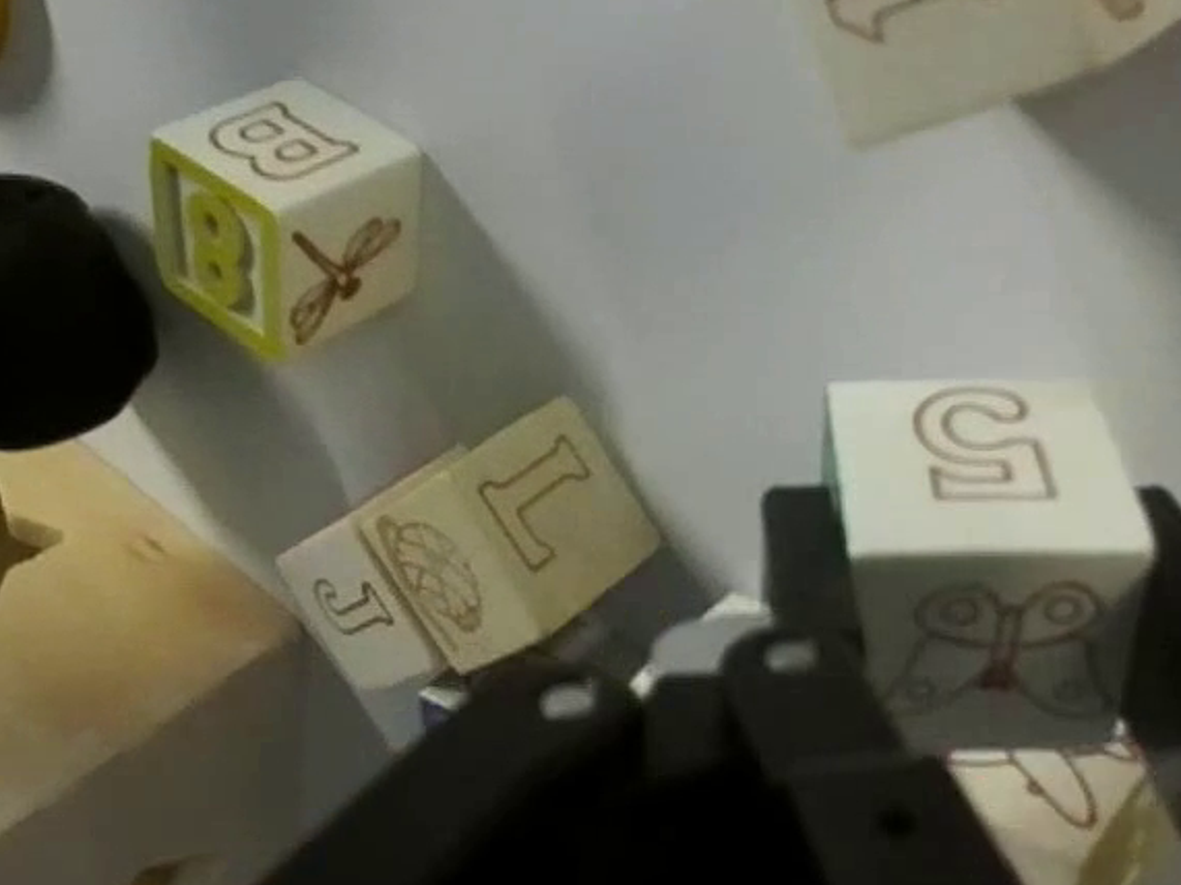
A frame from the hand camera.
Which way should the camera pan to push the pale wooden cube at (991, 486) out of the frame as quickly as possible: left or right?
left
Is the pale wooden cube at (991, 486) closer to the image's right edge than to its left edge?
yes
